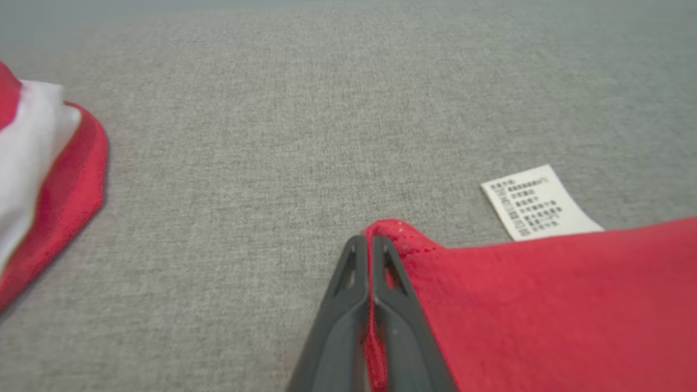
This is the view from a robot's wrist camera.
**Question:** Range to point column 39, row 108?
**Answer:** About 11.7 cm from the camera.

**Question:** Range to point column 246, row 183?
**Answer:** About 12.0 cm from the camera.

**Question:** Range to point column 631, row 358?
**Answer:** About 7.2 cm from the camera.

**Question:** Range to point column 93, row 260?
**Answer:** About 10.5 cm from the camera.

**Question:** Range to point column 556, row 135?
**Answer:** About 12.5 cm from the camera.

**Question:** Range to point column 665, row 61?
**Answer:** About 15.8 cm from the camera.

